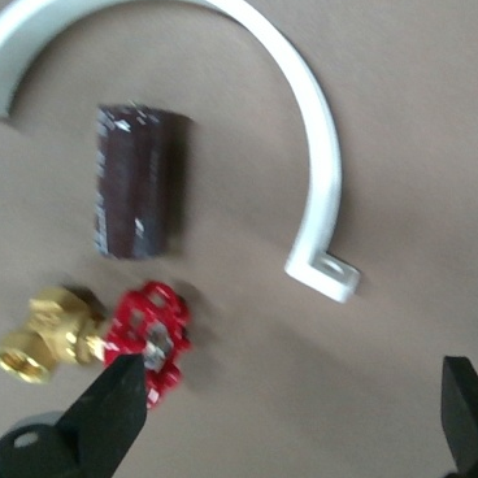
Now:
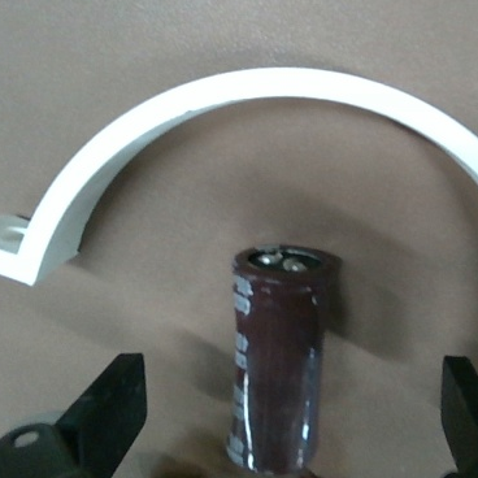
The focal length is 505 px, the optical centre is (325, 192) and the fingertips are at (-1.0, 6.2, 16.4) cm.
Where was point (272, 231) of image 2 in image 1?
[145, 99]
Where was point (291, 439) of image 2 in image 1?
[134, 233]
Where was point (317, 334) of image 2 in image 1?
[154, 156]
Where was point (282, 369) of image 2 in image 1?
[128, 178]
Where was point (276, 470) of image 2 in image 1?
[123, 254]
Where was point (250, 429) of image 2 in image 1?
[105, 225]
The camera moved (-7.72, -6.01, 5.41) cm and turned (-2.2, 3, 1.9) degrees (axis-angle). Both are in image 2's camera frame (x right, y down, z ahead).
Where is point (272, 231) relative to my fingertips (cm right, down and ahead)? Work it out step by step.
Match in image 1: (145, 99)
Lens distortion: small
Corrected for the turn = (145, 99) rotated by (2.2, -3, -1.9) degrees = (110, 83)
Shift in x = 110 - 272 = -162 px
Pixels from centre = 110 - 325 = -215 px
Depth = (focal length * move right - pixels from centre * move ahead) / shift = (505 * (-7.72) - (-215) * 5.41) / (-162) = (-3898.6 - (-1163.15)) / (-162) = -2735.45 / (-162) = 16.9 cm
Right of the camera = (x - centre x) * depth / focal length = (272 - 325) * 16.9 / 505 = -1.8 cm
Down from the camera = (y - centre y) * depth / focal length = (231 - 192) * 16.9 / 505 = 1.3 cm
From the fingertips = (right, down, depth) - fingertips = (-1.8, 1.3, 16.9) - (-1.0, 6.2, 16.4) = (-0.8, -4.9, 0.5) cm
Would the fingertips close on that exact spot? no
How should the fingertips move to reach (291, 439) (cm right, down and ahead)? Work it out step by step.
Match in image 1: (134, 233)
Lens distortion: small
Corrected for the turn = (134, 233) rotated by (2.2, -3, -1.9) degrees = (105, 221)
Shift in y = 221 - 439 = -218 px
Pixels from centre = 221 - 192 = 29 px
Depth = (focal length * move down - pixels from centre * move ahead) / shift = (505 * (-6.01) - 29 * 5.41) / (-218) = (-3035.05 - 156.89) / (-218) = -3191.94 / (-218) = 14.6 cm
Right of the camera = (x - centre x) * depth / focal length = (291 - 325) * 14.6 / 505 = -1.0 cm
Down from the camera = (y - centre y) * depth / focal length = (439 - 192) * 14.6 / 505 = 7.1 cm
From the fingertips = (right, down, depth) - fingertips = (-1.0, 7.1, 14.6) - (-1.0, 6.2, 16.4) = (0.0, 0.9, -1.8) cm
Would the fingertips close on that exact spot? yes
